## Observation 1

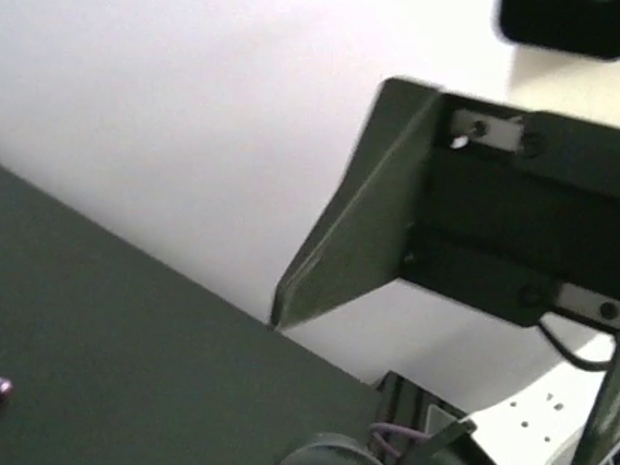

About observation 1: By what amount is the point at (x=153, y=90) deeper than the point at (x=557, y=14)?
Approx. 59.2 centimeters
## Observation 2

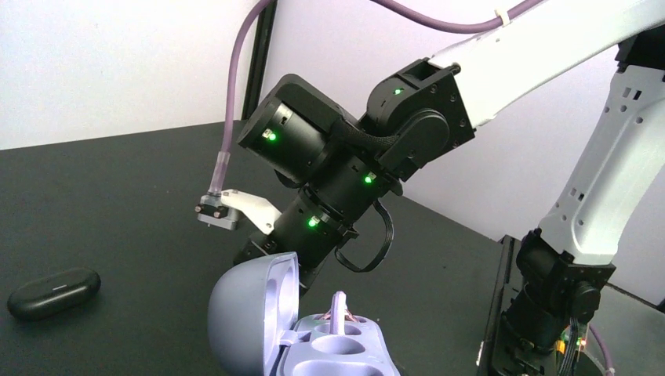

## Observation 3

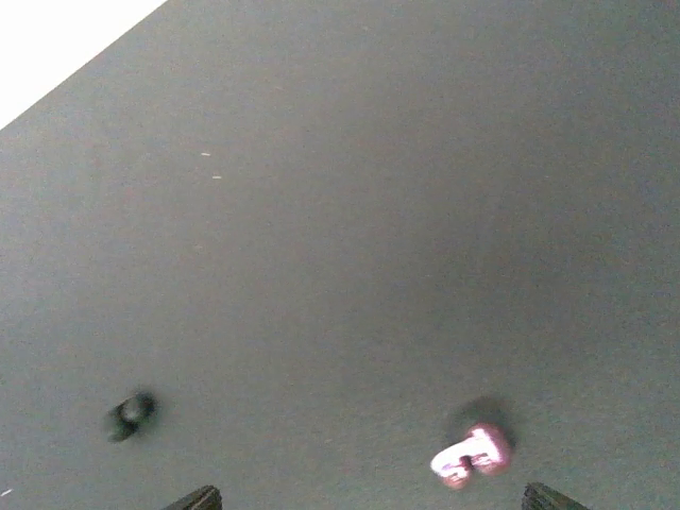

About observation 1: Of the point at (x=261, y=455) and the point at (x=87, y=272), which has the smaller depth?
The point at (x=261, y=455)
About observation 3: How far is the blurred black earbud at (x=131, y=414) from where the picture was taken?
Approx. 24.7 centimeters
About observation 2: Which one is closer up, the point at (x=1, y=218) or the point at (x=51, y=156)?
The point at (x=1, y=218)
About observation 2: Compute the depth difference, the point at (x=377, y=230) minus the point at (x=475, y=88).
Approx. 35.0 centimeters
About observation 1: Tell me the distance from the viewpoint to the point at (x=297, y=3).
Approx. 71.5 centimeters
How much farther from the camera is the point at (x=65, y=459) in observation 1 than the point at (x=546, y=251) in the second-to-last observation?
9.7 centimeters
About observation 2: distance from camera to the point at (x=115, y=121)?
Approx. 66.3 centimeters
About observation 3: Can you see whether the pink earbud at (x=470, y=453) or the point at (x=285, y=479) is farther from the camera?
The point at (x=285, y=479)
